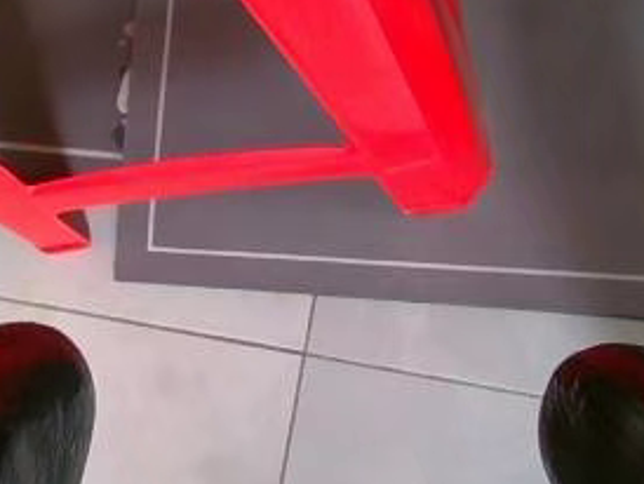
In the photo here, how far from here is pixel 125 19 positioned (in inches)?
28.93

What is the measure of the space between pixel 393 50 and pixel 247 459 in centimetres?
37.2

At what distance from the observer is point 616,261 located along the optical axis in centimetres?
64.8

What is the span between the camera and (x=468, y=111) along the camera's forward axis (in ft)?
1.71

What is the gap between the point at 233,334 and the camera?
69.9 cm

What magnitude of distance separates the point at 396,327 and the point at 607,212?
161mm

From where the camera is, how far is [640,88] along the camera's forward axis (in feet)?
2.13

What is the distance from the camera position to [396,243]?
680 mm

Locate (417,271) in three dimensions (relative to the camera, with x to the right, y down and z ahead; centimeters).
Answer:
(6.6, 2.1, 67.6)

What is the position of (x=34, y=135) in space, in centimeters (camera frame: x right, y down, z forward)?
(-22.3, -8.2, 73.6)

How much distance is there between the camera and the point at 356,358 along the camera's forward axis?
68.0 cm

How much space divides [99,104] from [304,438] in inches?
11.58

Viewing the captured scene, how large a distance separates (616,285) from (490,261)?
0.08 meters

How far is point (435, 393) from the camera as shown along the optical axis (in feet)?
2.19

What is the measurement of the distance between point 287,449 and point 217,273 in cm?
13.9

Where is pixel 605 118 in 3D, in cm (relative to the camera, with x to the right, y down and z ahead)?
(18.7, -8.1, 65.3)

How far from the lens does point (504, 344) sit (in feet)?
2.16
